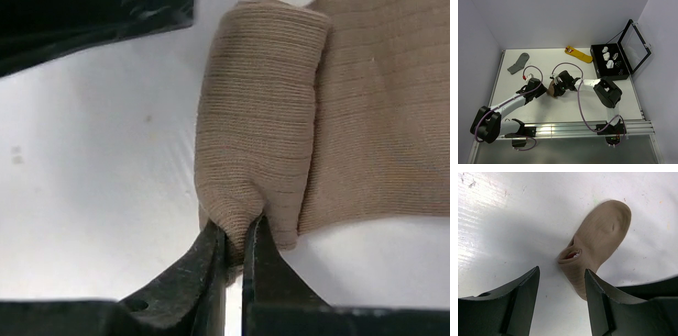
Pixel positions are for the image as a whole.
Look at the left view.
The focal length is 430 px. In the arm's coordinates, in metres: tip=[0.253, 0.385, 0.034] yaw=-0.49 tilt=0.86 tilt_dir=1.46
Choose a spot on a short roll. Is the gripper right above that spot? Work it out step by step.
Short roll: at (258, 118)
Where the gripper would land: (259, 216)
Error right in the image ≈ 0.012 m
Error up in the image ≈ 0.036 m
Image right, in the arm's axes = (cos(yaw), sin(yaw)) = (cos(-0.49), sin(-0.49)) = (0.882, -0.471)
Image up, in the arm's axes = (-sin(yaw), cos(yaw)) = (0.471, 0.882)
Move = error right × image right + error up × image up = 0.012 × (0.882, -0.471) + 0.036 × (0.471, 0.882) = (0.028, 0.026) m
Goal = tip + move = (0.253, 0.385) + (0.028, 0.026) = (0.281, 0.411) m
Length of the move = √(0.028² + 0.026²) = 0.038 m
Lined up (within 0.02 m)? 0.038 ≥ 0.02, so no
